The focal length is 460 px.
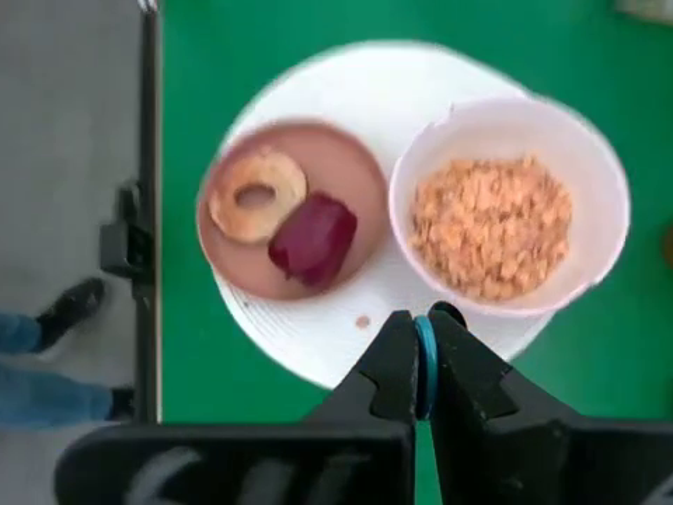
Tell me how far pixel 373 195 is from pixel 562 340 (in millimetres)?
225

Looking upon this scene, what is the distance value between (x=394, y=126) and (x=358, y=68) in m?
0.09

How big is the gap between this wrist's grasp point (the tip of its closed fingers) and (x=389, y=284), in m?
0.33

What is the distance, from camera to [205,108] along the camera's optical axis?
1.726ft

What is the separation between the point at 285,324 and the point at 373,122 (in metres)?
0.23

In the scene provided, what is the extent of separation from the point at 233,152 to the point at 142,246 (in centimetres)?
12.9

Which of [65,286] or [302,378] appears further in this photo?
[65,286]

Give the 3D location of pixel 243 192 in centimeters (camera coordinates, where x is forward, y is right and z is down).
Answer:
(46.8, -9.4, -6.1)

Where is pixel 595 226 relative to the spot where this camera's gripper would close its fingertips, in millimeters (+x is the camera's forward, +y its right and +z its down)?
(257, 200, -41)

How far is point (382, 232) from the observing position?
437mm

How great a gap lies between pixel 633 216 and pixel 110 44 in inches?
72.07

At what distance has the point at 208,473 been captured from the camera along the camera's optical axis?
1.33 inches

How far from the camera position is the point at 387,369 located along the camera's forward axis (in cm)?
7.3

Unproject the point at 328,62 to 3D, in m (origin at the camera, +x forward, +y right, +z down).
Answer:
(0.514, -0.008, -0.216)

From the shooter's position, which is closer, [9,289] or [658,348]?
[658,348]

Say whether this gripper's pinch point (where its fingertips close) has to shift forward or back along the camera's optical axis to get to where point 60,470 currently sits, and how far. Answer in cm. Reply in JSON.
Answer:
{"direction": "back", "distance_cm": 7.3}

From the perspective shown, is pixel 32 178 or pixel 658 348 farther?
pixel 32 178

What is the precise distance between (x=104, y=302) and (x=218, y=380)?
1.13m

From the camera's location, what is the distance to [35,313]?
54.92 inches

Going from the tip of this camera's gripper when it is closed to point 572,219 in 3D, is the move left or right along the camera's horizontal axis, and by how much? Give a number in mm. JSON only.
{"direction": "right", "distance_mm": 191}

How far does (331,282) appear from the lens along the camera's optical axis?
0.41 m

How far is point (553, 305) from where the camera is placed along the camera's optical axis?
0.33m

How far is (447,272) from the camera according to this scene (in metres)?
0.38

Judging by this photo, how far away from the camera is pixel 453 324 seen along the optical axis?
94 mm

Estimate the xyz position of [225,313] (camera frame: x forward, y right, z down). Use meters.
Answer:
(0.450, -0.108, 0.060)
